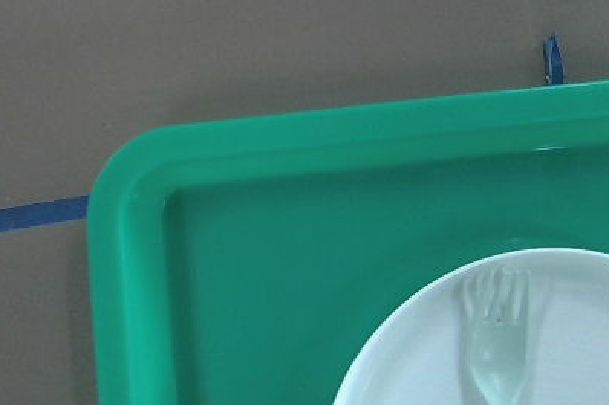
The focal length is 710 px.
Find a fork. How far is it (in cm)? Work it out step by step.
Pixel: (496, 292)
Opposite edges: (470, 383), (524, 383)
Size in pixels = 524 - 470 = 54 px
Actual size: about 2.2 cm
Depth = focal length * actual size / size in pixels = 710 * 2.2 / 54 = 28.9 cm
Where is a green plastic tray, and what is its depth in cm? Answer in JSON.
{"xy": [259, 240], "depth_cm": 30.5}
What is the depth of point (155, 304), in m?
0.30
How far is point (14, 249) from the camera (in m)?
0.31
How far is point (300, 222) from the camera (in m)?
0.31
